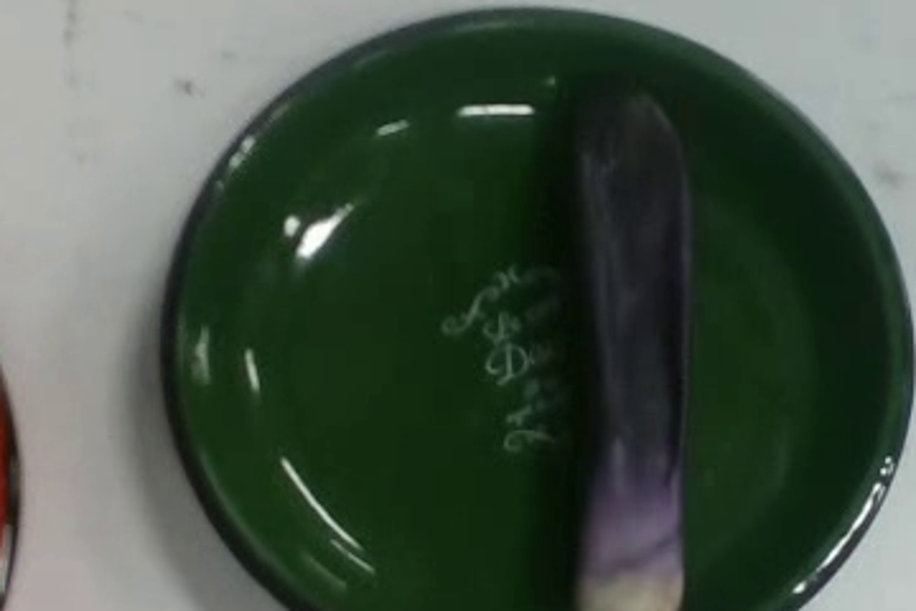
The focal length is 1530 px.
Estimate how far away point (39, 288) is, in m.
0.467
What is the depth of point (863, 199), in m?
0.469
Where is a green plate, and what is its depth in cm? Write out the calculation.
Position in the image: (212, 388)
Endpoints: (164, 353), (912, 353)
Span in the image = 912 − 164 = 748 px
Physical span ≈ 21.6 cm
Depth = focal length × physical span ÷ span in the image = 1530 × 21.6 ÷ 748 = 44.2 cm
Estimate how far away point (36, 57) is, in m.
0.498
